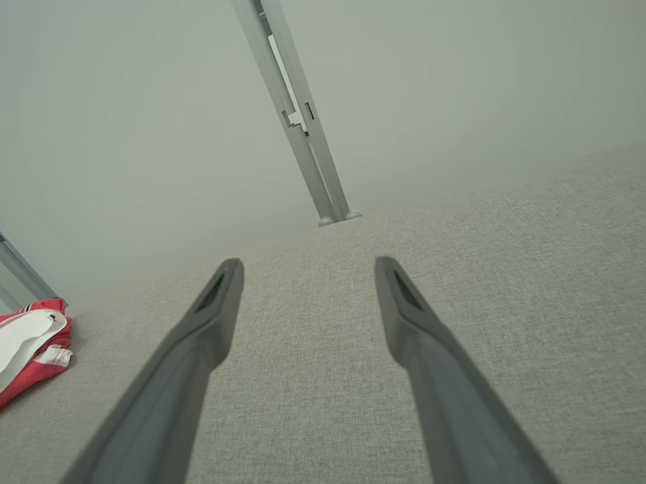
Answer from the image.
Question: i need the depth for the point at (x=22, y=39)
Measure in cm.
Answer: Looks like 64.6 centimetres.

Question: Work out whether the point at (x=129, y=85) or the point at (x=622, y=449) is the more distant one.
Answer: Farther: the point at (x=129, y=85)

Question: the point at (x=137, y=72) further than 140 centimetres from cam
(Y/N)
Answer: N

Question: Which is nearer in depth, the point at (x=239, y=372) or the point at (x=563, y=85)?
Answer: The point at (x=239, y=372) is the nearer one.

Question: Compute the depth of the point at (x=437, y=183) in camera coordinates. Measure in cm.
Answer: Maybe 73.9 centimetres.

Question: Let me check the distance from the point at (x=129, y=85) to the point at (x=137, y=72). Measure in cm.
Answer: Estimated: 3.6 centimetres.

